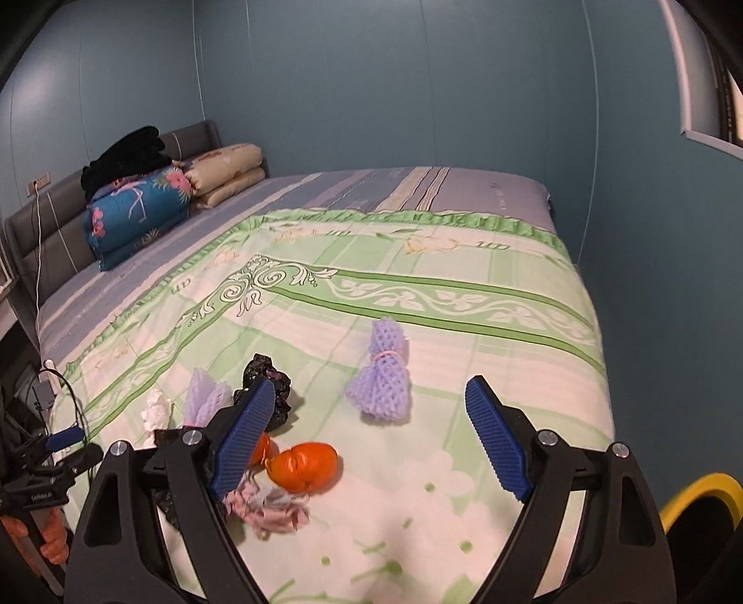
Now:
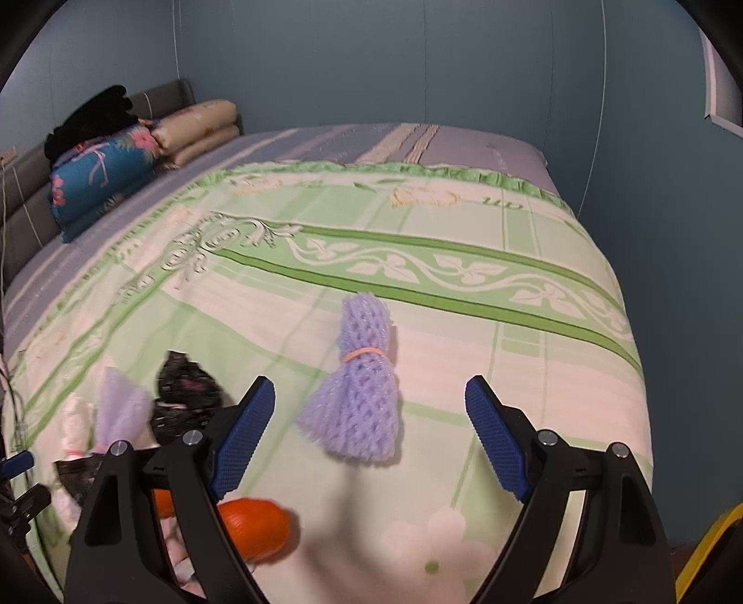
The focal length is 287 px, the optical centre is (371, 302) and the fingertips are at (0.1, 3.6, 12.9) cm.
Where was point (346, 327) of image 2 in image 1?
[374, 339]
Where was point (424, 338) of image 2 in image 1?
[426, 346]
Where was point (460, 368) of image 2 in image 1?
[449, 364]
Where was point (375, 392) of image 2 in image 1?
[393, 376]
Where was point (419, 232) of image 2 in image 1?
[425, 273]
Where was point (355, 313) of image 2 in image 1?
[381, 330]
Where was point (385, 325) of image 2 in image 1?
[400, 337]
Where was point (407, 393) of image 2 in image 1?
[414, 380]
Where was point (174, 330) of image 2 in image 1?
[241, 346]
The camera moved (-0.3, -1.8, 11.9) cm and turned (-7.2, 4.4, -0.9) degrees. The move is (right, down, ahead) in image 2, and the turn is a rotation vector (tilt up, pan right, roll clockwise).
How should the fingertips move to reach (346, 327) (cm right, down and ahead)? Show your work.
Match in image 1: (374, 339)
Lens distortion: small
Without the rotation = (374, 339) rotated by (7.2, -4.4, 0.9) degrees = (352, 303)
Parallax in y = 303 − 327 = -24 px
Pixels from centre = 303 − 302 = 1 px
Depth = (focal length × move down − pixels from centre × move ahead) / parallax = (287 × (-1.8) − 1 × 11.9) / (-24) = (-516.6 − 11.9) / (-24) = -528.5 / (-24) = 22.0 cm
Right of the camera = (x − centre x) × depth / focal length = (346 − 371) × 22.0 / 287 = -1.9 cm
Down from the camera = (y − centre y) × depth / focal length = (327 − 302) × 22.0 / 287 = 1.9 cm
Offset = (right, down, depth) − fingertips = (-1.9, 1.9, 22.0) − (0.1, 3.6, 12.9) = (-2.0, -1.7, 9.1) cm
Between the fingers? no
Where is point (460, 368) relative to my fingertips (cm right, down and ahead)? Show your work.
Match in image 1: (449, 364)
Lens distortion: small
Without the rotation = (449, 364) rotated by (7.2, -4.4, 0.9) degrees = (424, 327)
Parallax in y = 327 − 368 = -41 px
Pixels from centre = 327 − 302 = 25 px
Depth = (focal length × move down − pixels from centre × move ahead) / parallax = (287 × (-1.8) − 25 × 11.9) / (-41) = (-516.6 − 297.5) / (-41) = -814.1 / (-41) = 19.9 cm
Right of the camera ≈ 6.6 cm
Down from the camera ≈ 4.9 cm
Offset = (right, down, depth) − fingertips = (6.6, 4.9, 19.9) − (0.1, 3.6, 12.9) = (6.5, 1.3, 7.0) cm
Between the fingers? no
